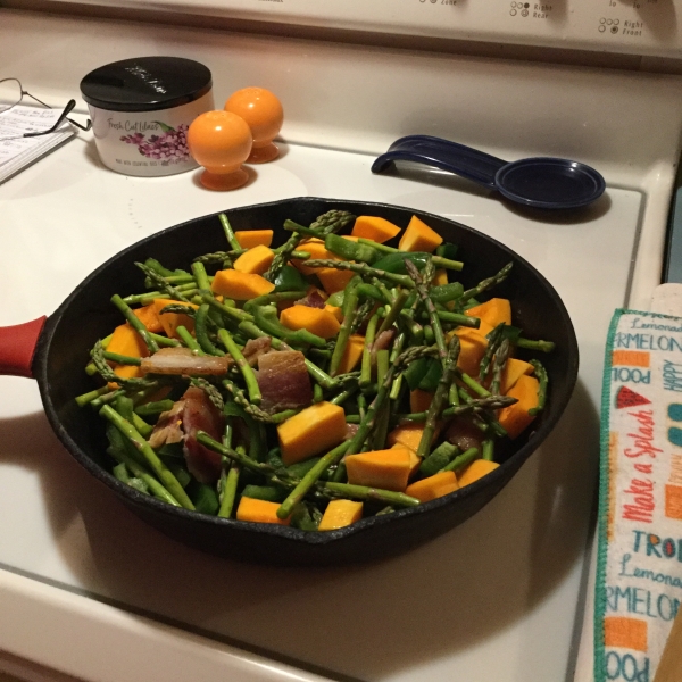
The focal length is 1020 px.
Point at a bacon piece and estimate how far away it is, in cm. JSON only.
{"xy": [201, 422], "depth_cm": 55.0}
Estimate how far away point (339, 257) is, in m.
0.638
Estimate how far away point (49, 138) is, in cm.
86.2
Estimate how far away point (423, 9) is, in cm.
73.5
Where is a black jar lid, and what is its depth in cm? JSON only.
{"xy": [146, 84], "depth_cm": 79.2}
